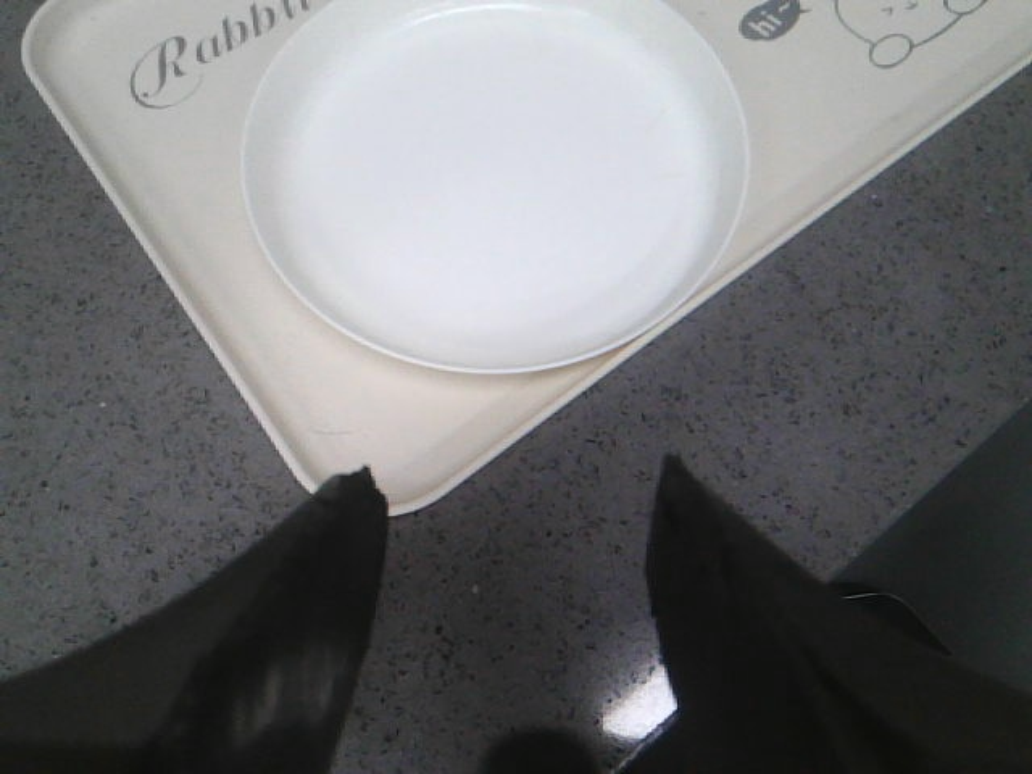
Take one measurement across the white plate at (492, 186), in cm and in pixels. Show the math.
Real size ≈ 18.4 cm
Opposite edges: (244, 186), (744, 186)
Apparent size = 744 - 244 = 500 px
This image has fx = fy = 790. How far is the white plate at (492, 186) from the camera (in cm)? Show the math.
Depth = focal length * real size / apparent size = 790 * 18.4 / 500 = 29.1 cm
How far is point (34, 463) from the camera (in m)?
0.270
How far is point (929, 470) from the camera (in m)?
0.270
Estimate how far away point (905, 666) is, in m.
0.072
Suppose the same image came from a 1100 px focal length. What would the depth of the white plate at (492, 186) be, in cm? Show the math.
Depth = focal length * real size / apparent size = 1100 * 18.4 / 500 = 40.5 cm
